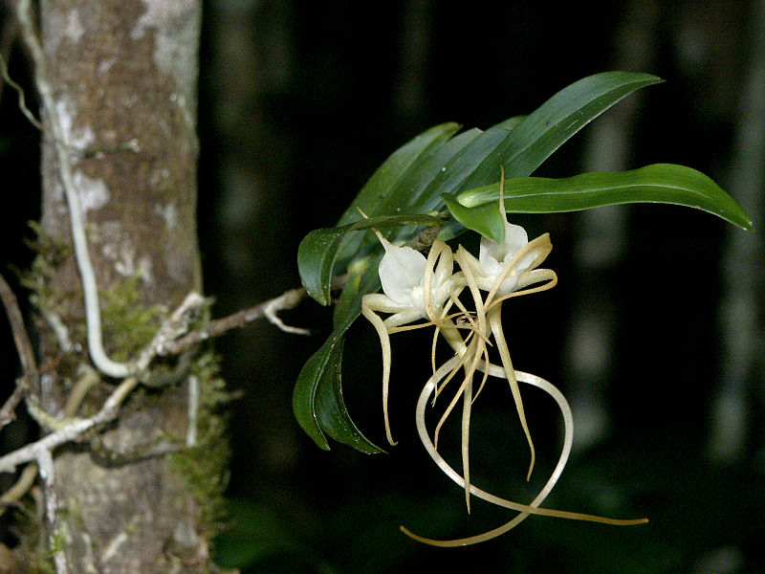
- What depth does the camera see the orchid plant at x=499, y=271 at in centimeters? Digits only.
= 26.4
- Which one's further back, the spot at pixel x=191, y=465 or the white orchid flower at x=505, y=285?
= spot at pixel x=191, y=465
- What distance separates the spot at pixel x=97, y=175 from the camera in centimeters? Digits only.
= 35.2
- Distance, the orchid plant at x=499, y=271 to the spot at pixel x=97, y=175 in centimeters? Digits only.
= 15.7
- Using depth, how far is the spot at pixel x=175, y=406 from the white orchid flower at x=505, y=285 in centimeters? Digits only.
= 15.1
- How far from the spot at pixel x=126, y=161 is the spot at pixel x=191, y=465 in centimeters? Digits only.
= 10.7
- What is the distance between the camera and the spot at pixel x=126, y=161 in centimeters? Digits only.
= 35.4
